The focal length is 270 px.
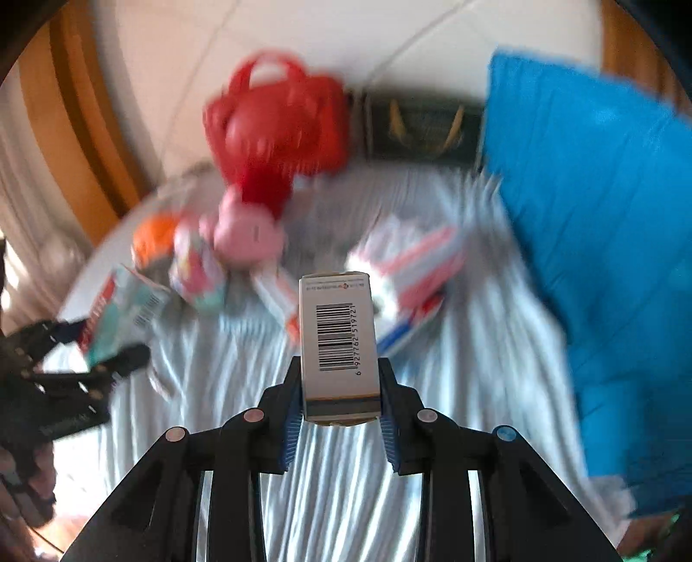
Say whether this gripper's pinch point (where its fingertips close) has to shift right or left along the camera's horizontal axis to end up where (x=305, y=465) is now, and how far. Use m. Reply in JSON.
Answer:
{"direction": "left", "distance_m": 0.035}

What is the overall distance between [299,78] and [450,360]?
19.79 inches

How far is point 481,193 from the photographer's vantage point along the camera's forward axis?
1.433 feet

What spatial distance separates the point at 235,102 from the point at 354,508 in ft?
2.027

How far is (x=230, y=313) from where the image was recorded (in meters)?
0.335

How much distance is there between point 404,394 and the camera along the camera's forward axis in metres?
0.087

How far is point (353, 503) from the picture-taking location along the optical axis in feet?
0.612

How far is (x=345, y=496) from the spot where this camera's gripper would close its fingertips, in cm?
15.9

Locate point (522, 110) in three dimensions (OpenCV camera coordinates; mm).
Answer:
(217, -220, 206)

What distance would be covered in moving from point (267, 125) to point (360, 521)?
0.581 m

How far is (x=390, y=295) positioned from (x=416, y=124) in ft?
1.341

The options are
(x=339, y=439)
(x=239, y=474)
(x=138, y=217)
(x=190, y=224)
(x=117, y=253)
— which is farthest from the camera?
(x=138, y=217)

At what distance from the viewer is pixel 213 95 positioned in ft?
1.684

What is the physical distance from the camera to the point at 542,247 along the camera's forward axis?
0.771 ft

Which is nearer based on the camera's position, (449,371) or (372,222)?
(449,371)

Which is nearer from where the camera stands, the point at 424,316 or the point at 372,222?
the point at 424,316

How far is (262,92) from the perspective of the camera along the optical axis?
36.9 centimetres

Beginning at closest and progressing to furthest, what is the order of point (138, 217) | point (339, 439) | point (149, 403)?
point (339, 439), point (149, 403), point (138, 217)

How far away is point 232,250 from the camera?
1.162 feet

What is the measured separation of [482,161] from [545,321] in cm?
41.6

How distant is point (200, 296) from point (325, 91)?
0.398 m

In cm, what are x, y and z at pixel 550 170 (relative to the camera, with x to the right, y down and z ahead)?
(20.9, -12.3, 18.4)

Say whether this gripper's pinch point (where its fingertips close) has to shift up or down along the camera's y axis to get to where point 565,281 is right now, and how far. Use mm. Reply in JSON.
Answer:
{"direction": "up", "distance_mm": 49}

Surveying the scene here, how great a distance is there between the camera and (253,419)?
0.072 meters

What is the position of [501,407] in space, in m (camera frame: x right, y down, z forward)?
(0.160, 0.112, 0.214)

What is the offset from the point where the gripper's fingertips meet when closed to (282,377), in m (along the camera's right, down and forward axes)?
(-0.064, 0.054, 0.145)

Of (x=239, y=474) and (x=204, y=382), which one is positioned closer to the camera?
(x=239, y=474)
